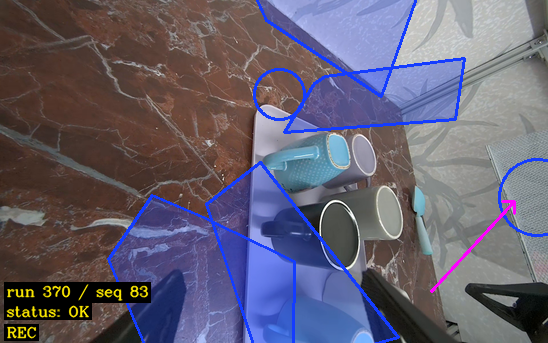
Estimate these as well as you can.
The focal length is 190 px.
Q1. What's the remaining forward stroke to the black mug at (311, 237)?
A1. Around 10.7 centimetres to go.

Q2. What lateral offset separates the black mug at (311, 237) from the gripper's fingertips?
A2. I'd say 4.7 centimetres right.

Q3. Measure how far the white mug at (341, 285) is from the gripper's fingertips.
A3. 27.4 centimetres, roughly.

